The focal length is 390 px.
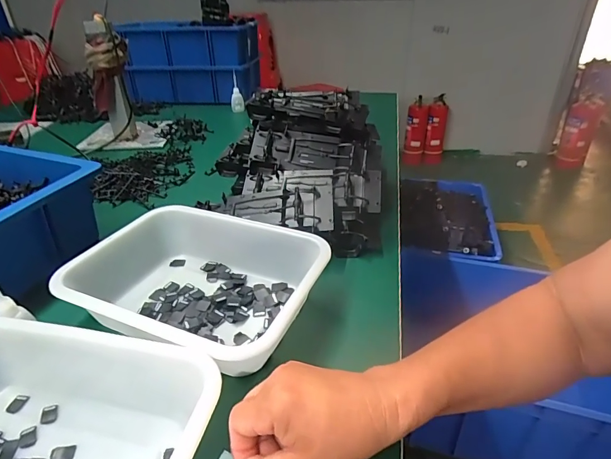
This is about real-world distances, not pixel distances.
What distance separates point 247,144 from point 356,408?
462 mm

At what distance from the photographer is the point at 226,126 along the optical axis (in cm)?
104.2

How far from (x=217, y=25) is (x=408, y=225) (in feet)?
2.841

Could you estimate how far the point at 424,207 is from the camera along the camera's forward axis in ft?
4.842

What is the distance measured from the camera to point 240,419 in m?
0.262

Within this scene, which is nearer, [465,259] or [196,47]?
[196,47]

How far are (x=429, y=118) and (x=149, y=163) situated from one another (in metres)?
2.254

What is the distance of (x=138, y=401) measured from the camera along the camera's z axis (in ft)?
1.067

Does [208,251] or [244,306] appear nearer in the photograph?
[244,306]

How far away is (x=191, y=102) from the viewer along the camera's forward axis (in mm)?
1204

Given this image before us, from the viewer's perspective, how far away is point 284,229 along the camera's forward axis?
443 millimetres

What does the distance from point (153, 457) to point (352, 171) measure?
0.409 meters

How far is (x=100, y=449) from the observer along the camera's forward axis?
29.9 centimetres

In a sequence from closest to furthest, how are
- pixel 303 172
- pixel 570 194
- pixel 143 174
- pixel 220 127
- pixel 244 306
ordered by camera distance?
pixel 244 306 < pixel 303 172 < pixel 143 174 < pixel 220 127 < pixel 570 194

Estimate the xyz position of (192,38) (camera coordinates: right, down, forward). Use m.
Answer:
(-0.324, -0.549, 1.112)

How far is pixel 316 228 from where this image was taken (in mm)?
492

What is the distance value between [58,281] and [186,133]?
24.86 inches

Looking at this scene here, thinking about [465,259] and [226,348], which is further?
[465,259]

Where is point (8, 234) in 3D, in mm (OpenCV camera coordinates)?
(-333, 5, 435)

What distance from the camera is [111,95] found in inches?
32.59

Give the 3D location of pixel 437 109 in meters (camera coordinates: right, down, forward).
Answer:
(0.893, -0.815, 2.619)

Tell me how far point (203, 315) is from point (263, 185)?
228 millimetres

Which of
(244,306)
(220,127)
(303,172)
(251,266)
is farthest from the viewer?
(220,127)
